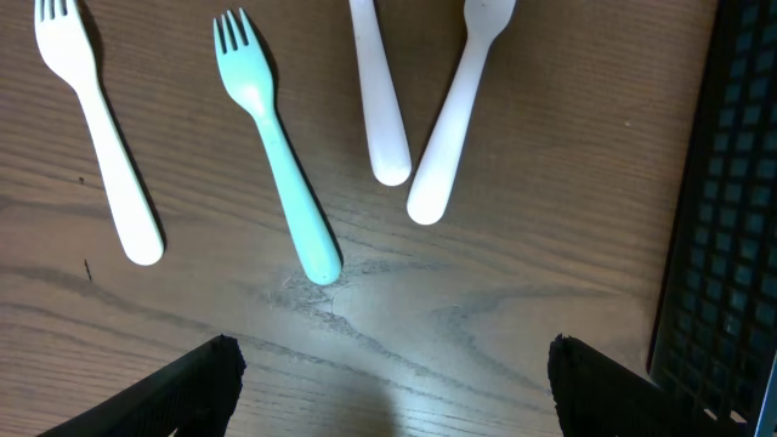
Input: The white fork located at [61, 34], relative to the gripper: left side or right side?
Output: left
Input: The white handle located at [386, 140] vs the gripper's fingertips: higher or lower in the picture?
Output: The white handle located at [386, 140] is higher in the picture.
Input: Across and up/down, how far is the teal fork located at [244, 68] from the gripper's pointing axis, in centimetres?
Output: It's 7.7 cm left and 5.2 cm up in the gripper's frame.
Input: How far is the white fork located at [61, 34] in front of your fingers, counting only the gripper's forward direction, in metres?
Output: About 0.156 m along the axis.
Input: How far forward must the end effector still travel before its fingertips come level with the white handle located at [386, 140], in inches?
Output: Estimated 5.6 in.
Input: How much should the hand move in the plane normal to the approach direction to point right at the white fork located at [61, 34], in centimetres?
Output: Move 17.4 cm left and 6.9 cm up.
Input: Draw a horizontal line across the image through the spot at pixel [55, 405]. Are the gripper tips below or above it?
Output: The gripper tips appear above the spot at pixel [55, 405] in the image.
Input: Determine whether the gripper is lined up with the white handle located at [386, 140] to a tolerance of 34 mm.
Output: yes
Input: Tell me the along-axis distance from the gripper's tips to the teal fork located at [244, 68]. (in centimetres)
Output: Roughly 15.0 cm.
